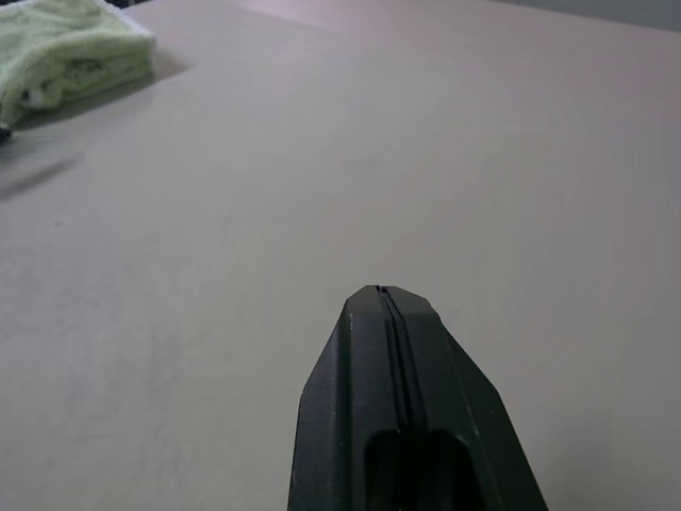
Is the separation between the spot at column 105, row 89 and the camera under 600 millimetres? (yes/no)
yes
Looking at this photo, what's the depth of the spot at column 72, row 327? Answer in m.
0.208
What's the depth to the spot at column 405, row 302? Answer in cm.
7.9
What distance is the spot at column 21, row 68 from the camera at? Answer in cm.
35.6
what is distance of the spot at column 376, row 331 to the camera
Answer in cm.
7.2
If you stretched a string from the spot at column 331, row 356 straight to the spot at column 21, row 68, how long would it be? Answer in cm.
42.9
